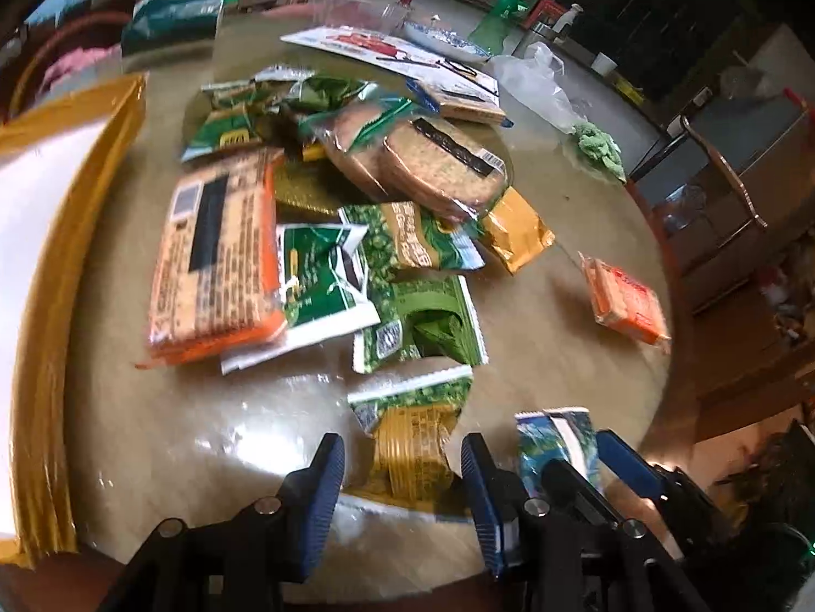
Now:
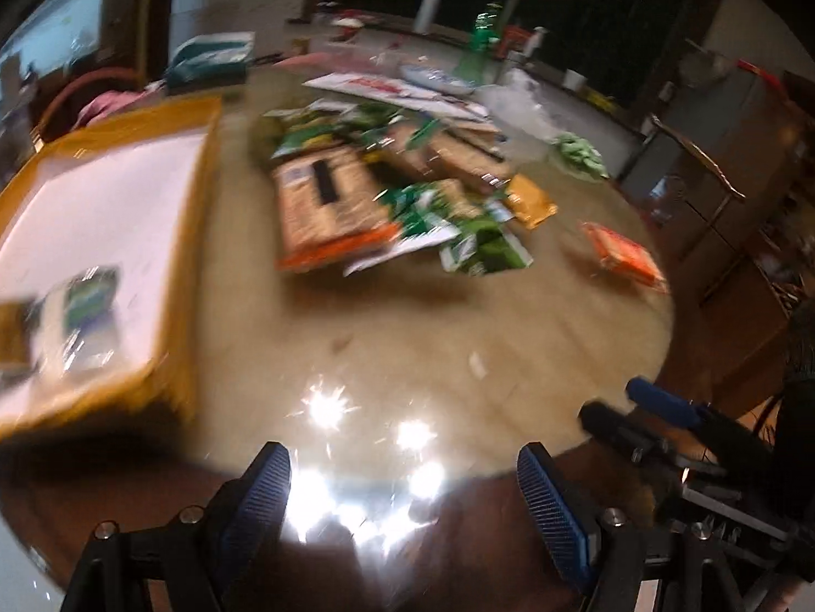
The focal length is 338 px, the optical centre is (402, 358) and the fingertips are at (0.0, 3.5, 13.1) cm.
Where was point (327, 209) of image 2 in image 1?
[194, 280]
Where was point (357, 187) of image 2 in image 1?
[240, 241]
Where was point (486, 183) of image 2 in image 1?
[456, 209]
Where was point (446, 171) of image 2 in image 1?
[400, 189]
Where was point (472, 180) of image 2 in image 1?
[437, 204]
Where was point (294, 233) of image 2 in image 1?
[152, 321]
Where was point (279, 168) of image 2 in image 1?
[181, 180]
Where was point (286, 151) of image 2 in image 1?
[196, 152]
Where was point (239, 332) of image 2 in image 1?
[127, 413]
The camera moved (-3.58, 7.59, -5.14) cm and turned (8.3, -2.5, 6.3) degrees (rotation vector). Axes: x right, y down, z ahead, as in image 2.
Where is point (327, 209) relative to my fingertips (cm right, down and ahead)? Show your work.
Same point in image 1: (194, 280)
Lens distortion: significant, but it mostly cancels in the depth
Corrected for the turn = (194, 280) rotated by (-8.3, 2.5, -6.3) degrees = (213, 353)
Shift in y = 353 − 209 = 144 px
Pixels from centre = 353 − 358 = -5 px
Depth = (focal length × move down − pixels from centre × move ahead) ÷ shift = (338 × 7.59 − (-5) × (-5.14)) ÷ 144 = (2565.42 − 25.7) ÷ 144 = 2539.72 ÷ 144 = 17.6 cm
Right of the camera ≈ -4.3 cm
Down from the camera ≈ -8.5 cm
From the fingertips = (right, down, depth) − fingertips = (-4.3, -8.5, 17.6) − (0.0, 3.5, 13.1) = (-4.3, -12.0, 4.5) cm
If I closed now, would that point be between the fingertips? no
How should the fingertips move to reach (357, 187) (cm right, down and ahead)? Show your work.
Same point in image 1: (240, 241)
Lens distortion: significant, but it mostly cancels in the depth
Corrected for the turn = (240, 241) rotated by (-8.3, 2.5, -6.3) degrees = (254, 312)
Shift in y = 312 − 187 = 125 px
Pixels from centre = 312 − 358 = -46 px
Depth = (focal length × move down − pixels from centre × move ahead) ÷ shift = (338 × 7.59 − (-46) × (-5.14)) ÷ 125 = (2565.42 − 236.44) ÷ 125 = 2328.98 ÷ 125 = 18.6 cm
Right of the camera ≈ -2.7 cm
Down from the camera ≈ -10.4 cm
From the fingertips = (right, down, depth) − fingertips = (-2.7, -10.4, 18.6) − (0.0, 3.5, 13.1) = (-2.7, -13.9, 5.5) cm
If I closed now, would that point be between the fingertips? no
